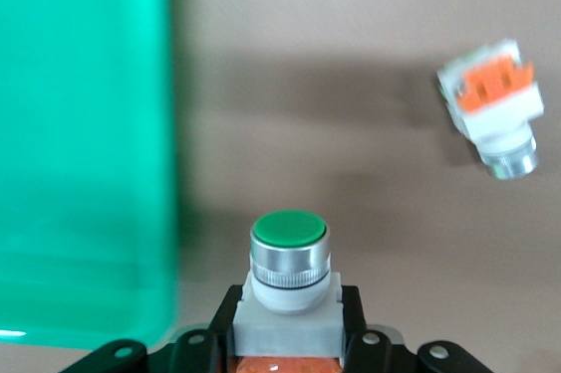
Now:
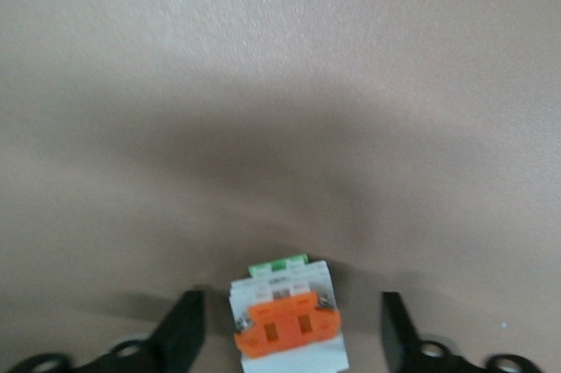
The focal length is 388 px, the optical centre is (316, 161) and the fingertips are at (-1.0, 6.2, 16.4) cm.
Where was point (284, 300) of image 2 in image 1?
[489, 64]
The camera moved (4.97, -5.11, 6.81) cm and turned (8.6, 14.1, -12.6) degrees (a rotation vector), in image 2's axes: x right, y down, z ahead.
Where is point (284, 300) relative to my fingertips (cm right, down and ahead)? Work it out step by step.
In image 1: (489, 64)
Lens distortion: small
With the camera's turn undone = (489, 64) rotated by (-8.6, -14.1, 12.6) degrees = (391, 155)
Shift in y = 155 - 300 = -145 px
Pixels from centre = 155 - 161 = -6 px
Depth = (focal length * move down - pixels from centre * move ahead) / shift = (388 * (-5.11) - (-6) * 6.81) / (-145) = (-1982.68 - (-40.86)) / (-145) = -1941.82 / (-145) = 13.4 cm
Right of the camera = (x - centre x) * depth / focal length = (284 - 316) * 13.4 / 388 = -1.1 cm
Down from the camera = (y - centre y) * depth / focal length = (300 - 161) * 13.4 / 388 = 4.8 cm
Offset = (right, down, depth) - fingertips = (-1.1, 4.8, 13.4) - (-1.0, 6.2, 16.4) = (-0.1, -1.4, -3.0) cm
Is that point where the fingertips would close? maybe
